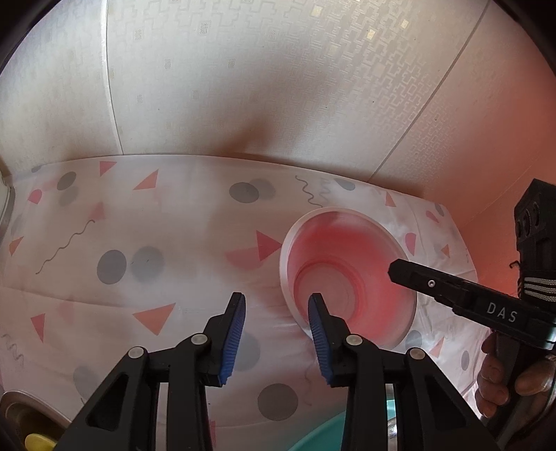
Q1. What's the depth of point (123, 297) in this frame (m)?
A1. 0.129 m

Q2. Depth-wise, point (356, 369) or point (250, 75): which comes first?
A2. Point (356, 369)

Q3. What depth does the camera see point (181, 224) at (m)?
A3. 0.179 m

Q4. Find the depth of point (302, 157). Answer in m.
A4. 0.289 m

Q5. I want to know how far point (420, 228) is from the camera. Answer in m.
A5. 0.276 m

